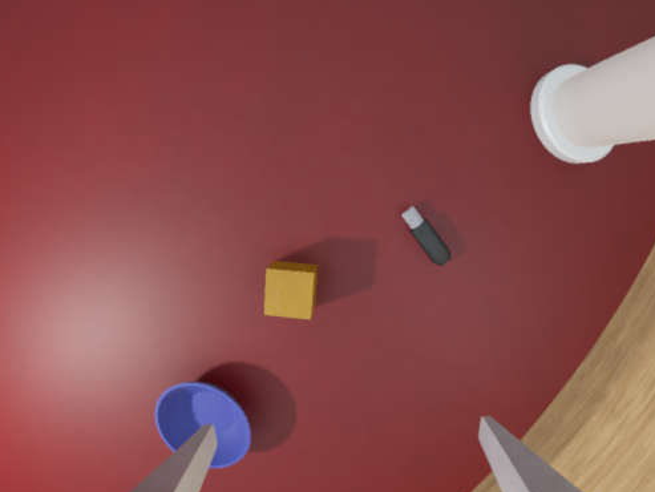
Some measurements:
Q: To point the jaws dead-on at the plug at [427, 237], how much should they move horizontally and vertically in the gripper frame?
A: Just 3 in to the right and 1 in up.
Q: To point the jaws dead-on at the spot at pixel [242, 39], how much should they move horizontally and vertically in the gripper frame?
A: Just 3 in to the left and 8 in up.
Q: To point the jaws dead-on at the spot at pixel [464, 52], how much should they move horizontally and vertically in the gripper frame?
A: Just 4 in to the right and 7 in up.
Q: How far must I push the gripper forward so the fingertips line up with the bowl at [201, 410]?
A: The bowl at [201, 410]: 9 in.
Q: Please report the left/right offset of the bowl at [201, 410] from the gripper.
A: 5 in to the left, roughly.
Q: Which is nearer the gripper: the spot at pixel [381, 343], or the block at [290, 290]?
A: That would be the block at [290, 290].
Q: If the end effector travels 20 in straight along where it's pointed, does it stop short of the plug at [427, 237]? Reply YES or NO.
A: NO
